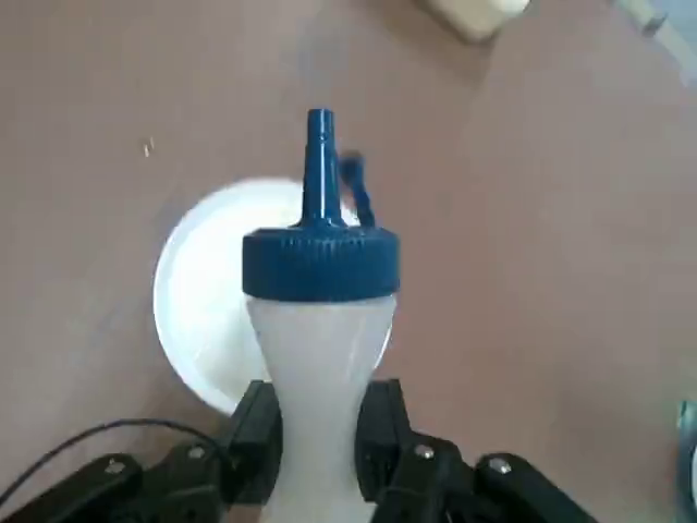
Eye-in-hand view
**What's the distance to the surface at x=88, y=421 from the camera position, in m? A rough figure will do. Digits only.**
0.26

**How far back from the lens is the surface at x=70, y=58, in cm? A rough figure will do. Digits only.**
31

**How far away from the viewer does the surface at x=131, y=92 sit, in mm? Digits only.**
321

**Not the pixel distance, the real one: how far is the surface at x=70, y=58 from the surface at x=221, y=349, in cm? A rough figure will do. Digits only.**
24

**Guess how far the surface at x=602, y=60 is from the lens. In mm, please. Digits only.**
643

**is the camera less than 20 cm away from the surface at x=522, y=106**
no

